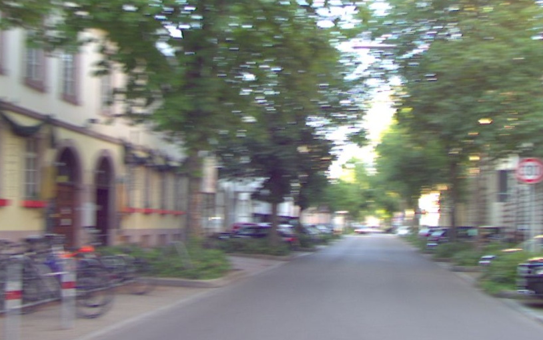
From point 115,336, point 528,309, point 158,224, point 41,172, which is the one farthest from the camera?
point 158,224

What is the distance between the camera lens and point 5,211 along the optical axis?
1819 cm

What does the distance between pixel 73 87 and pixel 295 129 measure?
10648 mm

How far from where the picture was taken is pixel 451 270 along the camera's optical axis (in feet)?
79.8

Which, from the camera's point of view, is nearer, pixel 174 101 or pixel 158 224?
pixel 174 101

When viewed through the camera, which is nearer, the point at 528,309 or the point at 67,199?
the point at 528,309

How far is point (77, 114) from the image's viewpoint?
903 inches

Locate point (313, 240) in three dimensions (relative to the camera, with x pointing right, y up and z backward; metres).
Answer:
(2.61, -4.45, -43.22)

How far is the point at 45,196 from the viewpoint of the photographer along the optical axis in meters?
20.4

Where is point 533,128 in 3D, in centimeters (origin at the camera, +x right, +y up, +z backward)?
(665, 98, -1788)

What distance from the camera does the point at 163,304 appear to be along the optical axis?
38.9 ft

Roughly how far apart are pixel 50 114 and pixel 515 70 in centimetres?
1351

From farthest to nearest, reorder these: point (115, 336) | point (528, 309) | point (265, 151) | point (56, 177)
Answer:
point (265, 151) > point (56, 177) > point (528, 309) > point (115, 336)

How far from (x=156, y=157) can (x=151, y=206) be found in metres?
2.21

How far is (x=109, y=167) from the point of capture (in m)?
26.4

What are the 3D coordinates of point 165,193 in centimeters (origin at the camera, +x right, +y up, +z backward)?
(-537, -113, -3292)

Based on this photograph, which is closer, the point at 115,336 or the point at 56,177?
the point at 115,336

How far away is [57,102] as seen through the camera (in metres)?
21.5

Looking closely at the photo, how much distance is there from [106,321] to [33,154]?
12123 mm

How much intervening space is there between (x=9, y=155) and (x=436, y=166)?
30.1 m

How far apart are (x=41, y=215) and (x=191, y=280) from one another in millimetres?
7253

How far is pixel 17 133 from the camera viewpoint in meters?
19.0

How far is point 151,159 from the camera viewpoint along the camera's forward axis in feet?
100
